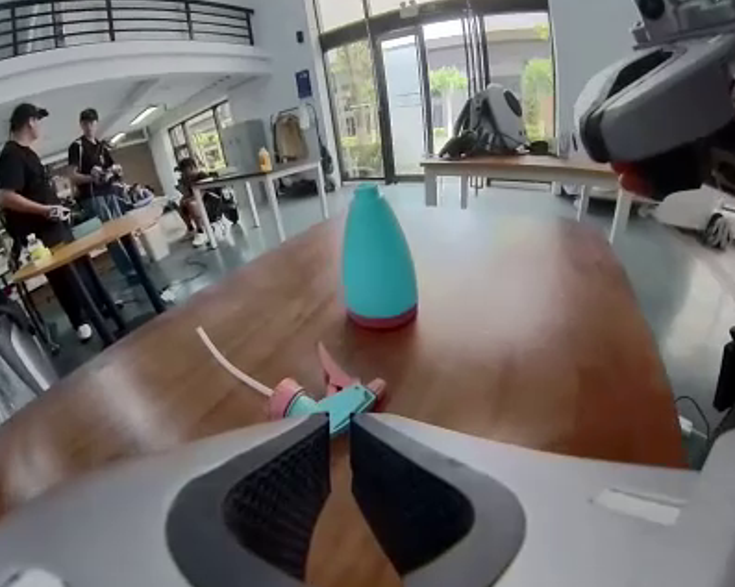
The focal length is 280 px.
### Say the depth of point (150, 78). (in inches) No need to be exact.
about 102 in

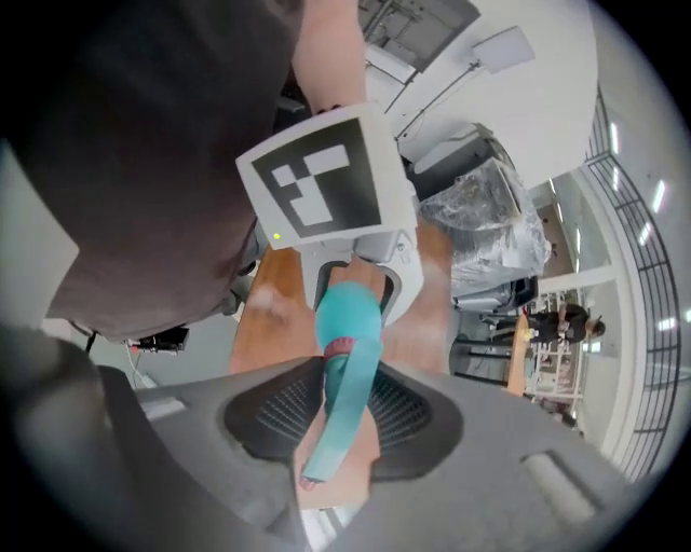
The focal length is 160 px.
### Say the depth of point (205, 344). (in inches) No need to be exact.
about 32 in

